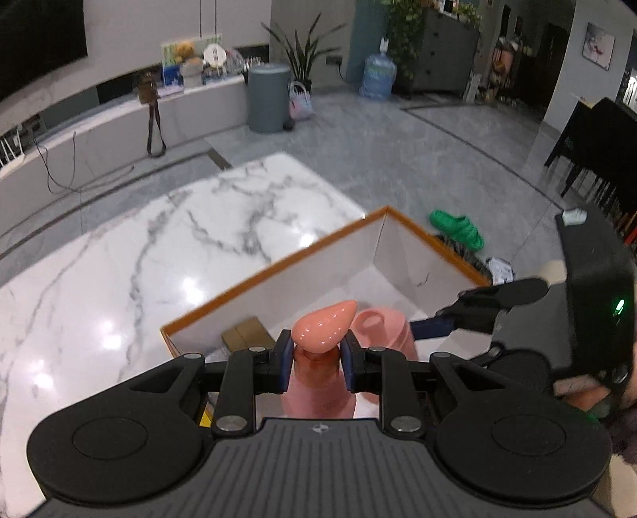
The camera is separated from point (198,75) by 52.6 in.
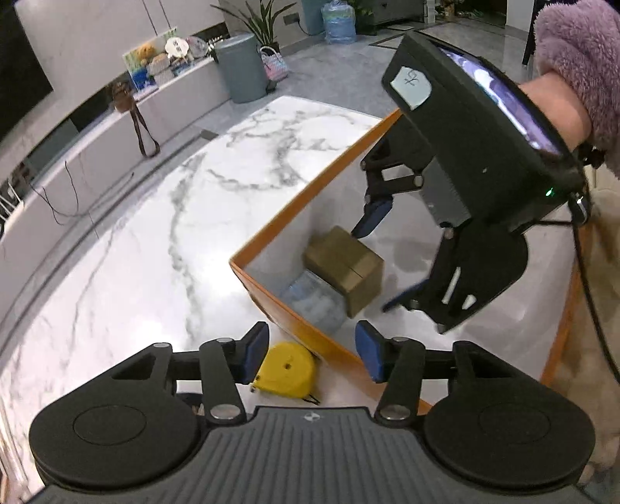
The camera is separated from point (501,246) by 5.0 in.
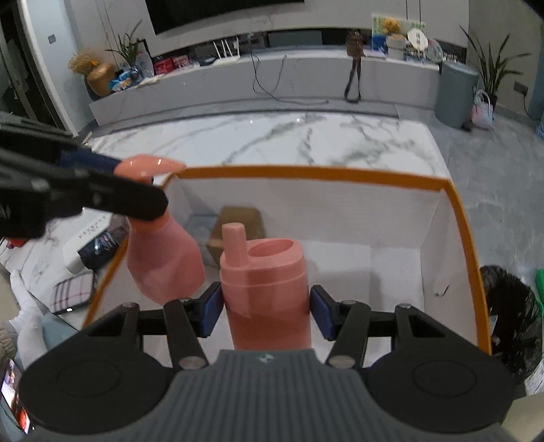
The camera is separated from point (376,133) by 17.8 in.
